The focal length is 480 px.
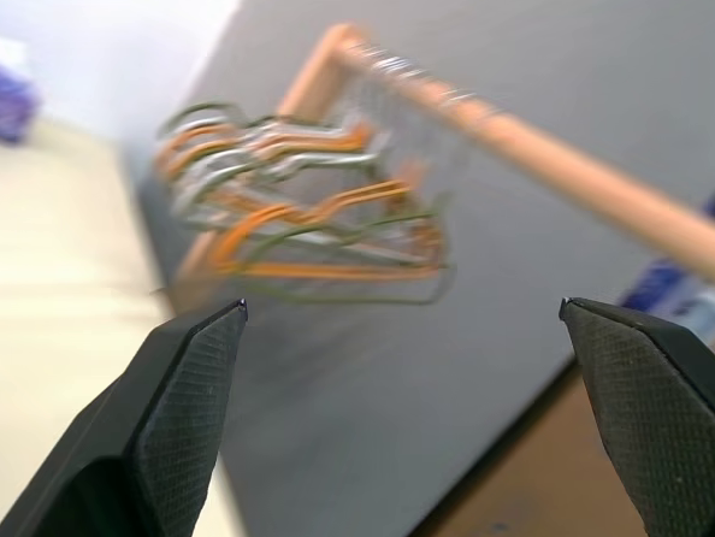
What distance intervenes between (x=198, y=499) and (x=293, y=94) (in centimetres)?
42.4

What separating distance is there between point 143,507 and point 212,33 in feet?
2.597

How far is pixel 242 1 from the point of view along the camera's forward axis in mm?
711

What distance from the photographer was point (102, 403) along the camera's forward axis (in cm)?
6.4

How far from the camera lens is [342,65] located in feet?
1.417

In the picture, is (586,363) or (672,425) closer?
(672,425)

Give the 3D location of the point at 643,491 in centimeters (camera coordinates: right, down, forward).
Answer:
(4.6, 3.6, 7.5)

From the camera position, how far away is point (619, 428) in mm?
83

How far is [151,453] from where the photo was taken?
61 mm

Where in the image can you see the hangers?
[314,232]

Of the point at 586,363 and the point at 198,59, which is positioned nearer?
the point at 586,363

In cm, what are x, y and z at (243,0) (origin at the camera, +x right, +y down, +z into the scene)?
(-17.3, -40.8, 70.9)

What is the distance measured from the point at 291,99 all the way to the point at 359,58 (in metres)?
0.085

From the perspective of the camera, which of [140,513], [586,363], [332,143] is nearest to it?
[140,513]

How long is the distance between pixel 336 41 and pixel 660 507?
42.6cm

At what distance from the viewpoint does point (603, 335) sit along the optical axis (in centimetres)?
8.9

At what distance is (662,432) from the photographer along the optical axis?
0.233ft

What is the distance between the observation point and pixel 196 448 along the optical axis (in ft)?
0.249
